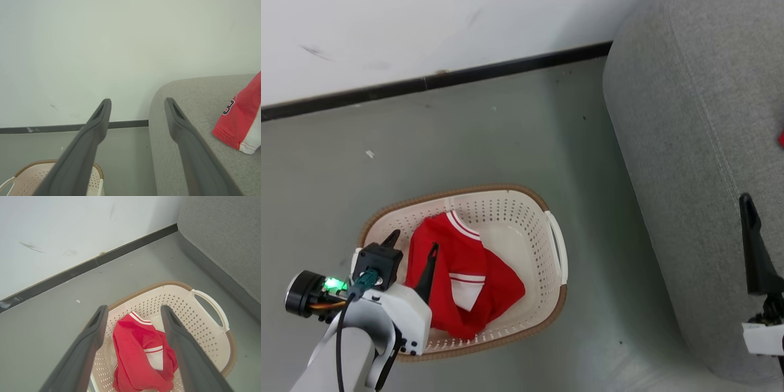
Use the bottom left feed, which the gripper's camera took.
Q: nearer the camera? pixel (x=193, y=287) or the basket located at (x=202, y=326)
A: The basket located at (x=202, y=326) is closer.
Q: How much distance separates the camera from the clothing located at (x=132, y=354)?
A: That's 28.9 cm.
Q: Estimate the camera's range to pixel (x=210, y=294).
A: 46.1 cm or so.
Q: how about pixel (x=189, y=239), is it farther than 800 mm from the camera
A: no
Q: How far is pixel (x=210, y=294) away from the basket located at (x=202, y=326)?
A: About 20.5 cm apart.
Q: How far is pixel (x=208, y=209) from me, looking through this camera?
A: About 32.5 cm.
